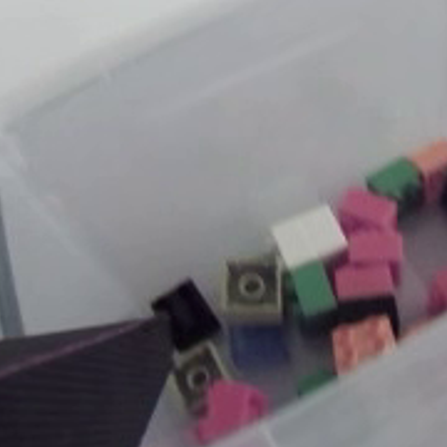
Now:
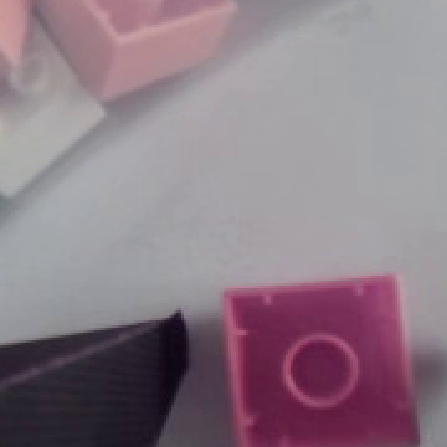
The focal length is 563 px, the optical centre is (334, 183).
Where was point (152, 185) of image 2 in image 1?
[435, 421]
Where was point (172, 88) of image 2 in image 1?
[442, 382]
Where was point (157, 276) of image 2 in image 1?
out of view
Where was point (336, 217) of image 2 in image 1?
out of view
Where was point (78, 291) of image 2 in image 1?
out of view
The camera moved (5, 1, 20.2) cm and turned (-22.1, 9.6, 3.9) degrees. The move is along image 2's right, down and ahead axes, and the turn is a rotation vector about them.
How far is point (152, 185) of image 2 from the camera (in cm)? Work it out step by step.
In image 1: (435, 421)
Lens distortion: too large to triangulate
Depth by eye ≈ 12.3 cm
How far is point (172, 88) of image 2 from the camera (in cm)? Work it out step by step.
In image 1: (442, 382)
Lens distortion: too large to triangulate
Depth by eye ≈ 12.9 cm
